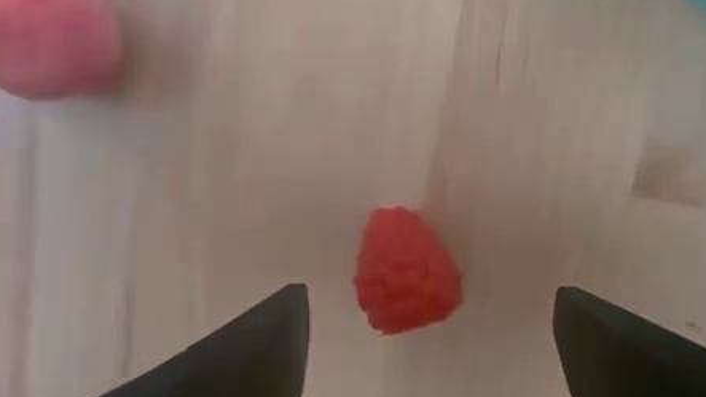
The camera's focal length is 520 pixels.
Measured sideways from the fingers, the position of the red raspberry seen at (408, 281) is 0.3 in to the left.
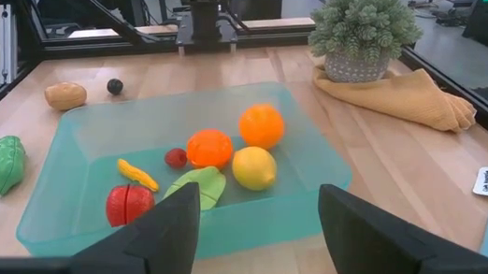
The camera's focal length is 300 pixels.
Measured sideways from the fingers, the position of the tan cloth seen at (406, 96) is 9.1 in to the right.
